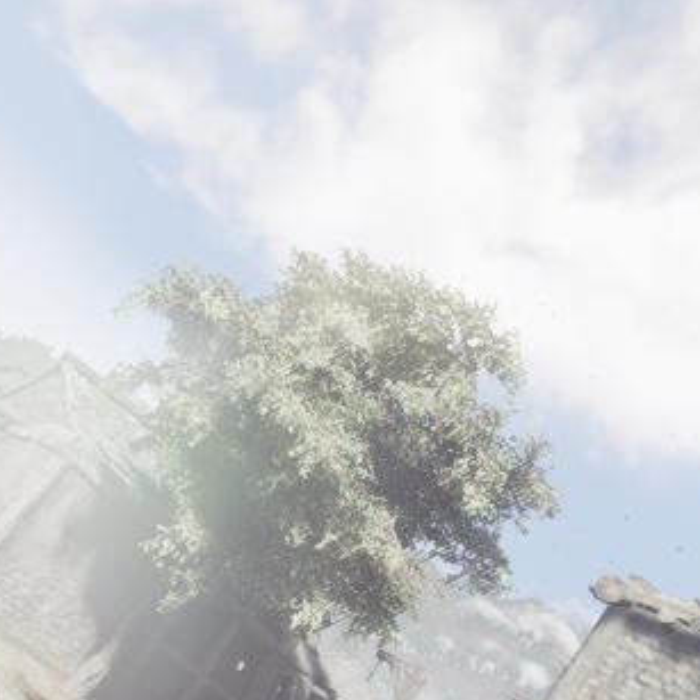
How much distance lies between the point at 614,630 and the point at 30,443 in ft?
57.0

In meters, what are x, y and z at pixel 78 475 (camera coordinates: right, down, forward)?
(-8.45, 3.86, 21.63)

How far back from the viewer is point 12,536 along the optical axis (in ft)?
66.0

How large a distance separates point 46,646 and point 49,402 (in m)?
7.99

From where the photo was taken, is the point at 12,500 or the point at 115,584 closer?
the point at 12,500

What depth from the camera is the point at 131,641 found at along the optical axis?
17.3 m

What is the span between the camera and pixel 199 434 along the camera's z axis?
47.5ft

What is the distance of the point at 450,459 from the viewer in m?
16.7

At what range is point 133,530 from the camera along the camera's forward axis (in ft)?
75.7

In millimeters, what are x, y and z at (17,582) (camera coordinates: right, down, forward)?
(-9725, 6732, 20236)

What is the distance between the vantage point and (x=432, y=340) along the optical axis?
1797 cm

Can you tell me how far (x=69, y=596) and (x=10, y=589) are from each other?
6.33ft

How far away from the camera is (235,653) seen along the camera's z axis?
1042 inches

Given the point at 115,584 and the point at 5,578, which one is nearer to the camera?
the point at 5,578

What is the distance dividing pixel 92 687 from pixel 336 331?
10307 millimetres

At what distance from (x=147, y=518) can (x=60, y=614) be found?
3.81 m

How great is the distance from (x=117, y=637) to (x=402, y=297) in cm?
1108

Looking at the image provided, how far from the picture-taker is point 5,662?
8650 millimetres

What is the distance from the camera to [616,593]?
1525 centimetres

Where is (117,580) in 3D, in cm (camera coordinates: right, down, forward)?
(-754, 733, 2269)
